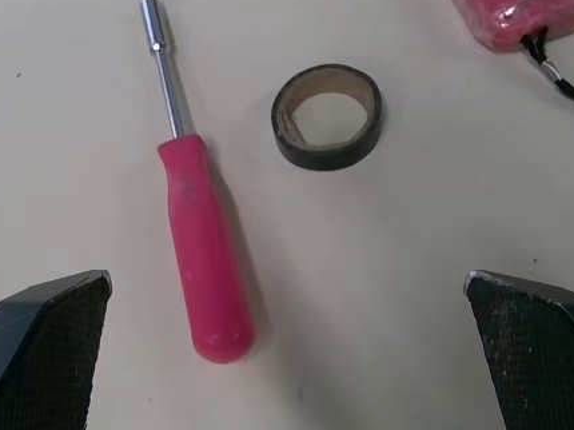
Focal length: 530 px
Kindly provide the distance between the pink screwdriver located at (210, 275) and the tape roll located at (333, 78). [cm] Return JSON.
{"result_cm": 9.5}

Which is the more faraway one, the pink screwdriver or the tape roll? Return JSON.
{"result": "tape roll"}

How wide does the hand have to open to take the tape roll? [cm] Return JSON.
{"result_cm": 4.2}

